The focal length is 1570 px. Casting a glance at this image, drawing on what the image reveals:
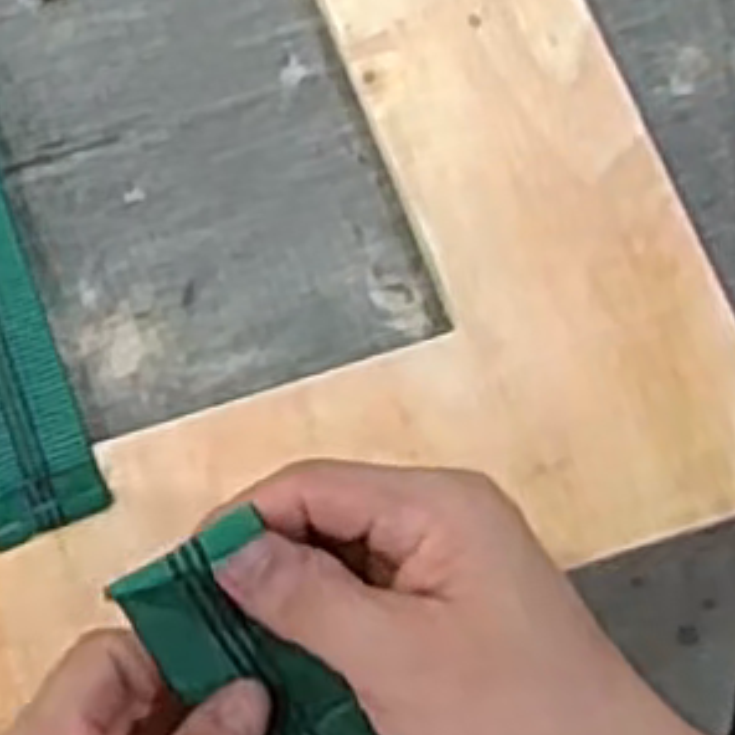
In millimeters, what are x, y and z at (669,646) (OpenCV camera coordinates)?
(212, 197, 1124)

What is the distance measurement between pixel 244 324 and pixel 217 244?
0.036m

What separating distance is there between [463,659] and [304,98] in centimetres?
29.9

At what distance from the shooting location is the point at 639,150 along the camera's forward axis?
2.075 ft

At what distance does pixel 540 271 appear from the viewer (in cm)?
61.4

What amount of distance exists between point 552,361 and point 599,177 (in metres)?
0.081

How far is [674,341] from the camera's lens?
609 millimetres

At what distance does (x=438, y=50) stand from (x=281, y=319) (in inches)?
5.02

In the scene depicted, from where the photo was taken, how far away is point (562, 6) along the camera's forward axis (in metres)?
0.649

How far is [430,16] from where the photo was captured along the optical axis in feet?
2.120

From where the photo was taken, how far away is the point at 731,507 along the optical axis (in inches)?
23.29

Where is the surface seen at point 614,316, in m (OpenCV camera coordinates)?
(0.094, -0.019, 0.608)

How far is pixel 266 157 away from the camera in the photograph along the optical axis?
0.641 metres

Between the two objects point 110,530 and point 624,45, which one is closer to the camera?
point 110,530

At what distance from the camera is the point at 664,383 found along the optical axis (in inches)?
23.75

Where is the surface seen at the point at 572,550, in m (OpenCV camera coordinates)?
(0.075, 0.067, 0.582)

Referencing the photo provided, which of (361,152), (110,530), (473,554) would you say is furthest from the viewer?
(361,152)

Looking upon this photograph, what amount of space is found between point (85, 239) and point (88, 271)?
0.014 metres

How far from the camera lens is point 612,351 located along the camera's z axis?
0.604 m

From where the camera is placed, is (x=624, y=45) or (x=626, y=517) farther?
(x=624, y=45)

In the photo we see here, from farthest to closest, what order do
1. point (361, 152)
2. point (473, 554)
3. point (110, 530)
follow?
point (361, 152), point (110, 530), point (473, 554)

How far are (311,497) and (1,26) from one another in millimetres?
302
